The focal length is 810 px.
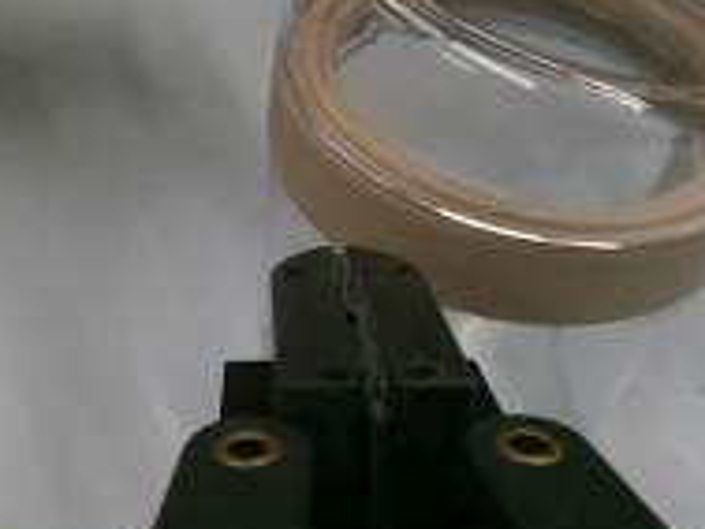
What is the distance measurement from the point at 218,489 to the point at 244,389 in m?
0.023

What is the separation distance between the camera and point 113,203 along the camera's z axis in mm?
222

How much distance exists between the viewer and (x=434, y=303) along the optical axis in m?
0.091

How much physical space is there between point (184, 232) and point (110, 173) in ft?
0.104

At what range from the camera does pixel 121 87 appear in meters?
0.252

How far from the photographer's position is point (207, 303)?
20.6 centimetres

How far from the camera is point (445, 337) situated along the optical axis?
8.4 centimetres

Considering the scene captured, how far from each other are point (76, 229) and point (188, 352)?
1.99 inches

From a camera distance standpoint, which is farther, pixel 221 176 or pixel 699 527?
pixel 221 176

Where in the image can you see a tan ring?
(553, 91)

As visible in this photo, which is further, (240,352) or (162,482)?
(240,352)

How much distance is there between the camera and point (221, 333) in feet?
0.658

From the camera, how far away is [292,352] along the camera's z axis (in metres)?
0.082

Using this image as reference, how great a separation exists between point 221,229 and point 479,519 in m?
0.165

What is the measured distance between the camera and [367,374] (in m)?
0.080

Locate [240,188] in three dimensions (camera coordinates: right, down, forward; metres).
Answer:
(-0.033, -0.022, 0.232)

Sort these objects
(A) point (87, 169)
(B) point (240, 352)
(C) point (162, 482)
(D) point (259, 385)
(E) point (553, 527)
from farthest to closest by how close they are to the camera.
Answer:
1. (A) point (87, 169)
2. (B) point (240, 352)
3. (C) point (162, 482)
4. (D) point (259, 385)
5. (E) point (553, 527)

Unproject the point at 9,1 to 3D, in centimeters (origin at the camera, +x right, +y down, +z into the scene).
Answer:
(-12.1, -9.3, 27.3)
